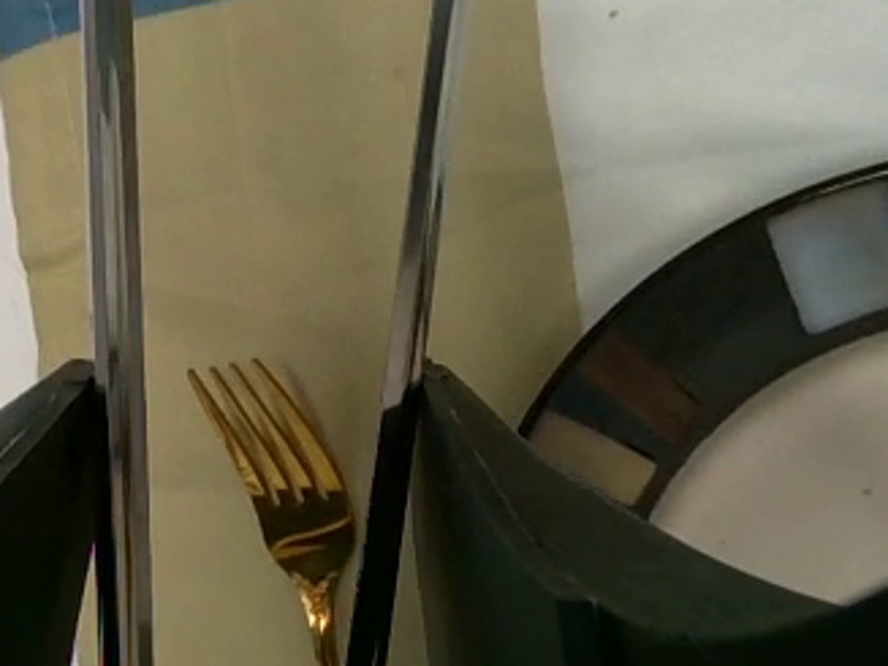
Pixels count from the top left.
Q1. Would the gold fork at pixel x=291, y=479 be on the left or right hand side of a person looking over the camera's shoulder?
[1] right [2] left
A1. 2

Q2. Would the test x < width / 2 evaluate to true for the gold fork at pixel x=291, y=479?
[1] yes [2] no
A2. 1

